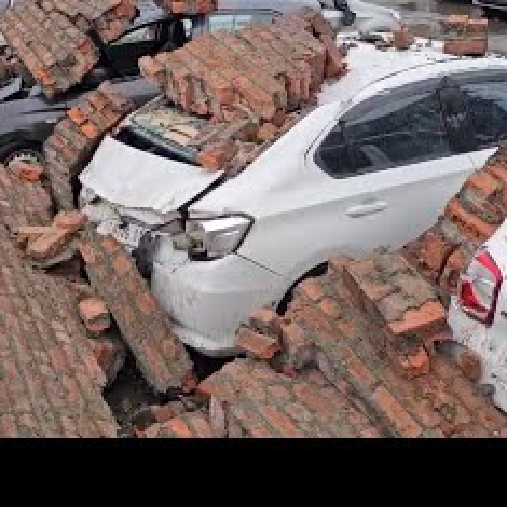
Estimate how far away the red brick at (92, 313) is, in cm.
466.2
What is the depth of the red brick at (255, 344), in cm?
409.4
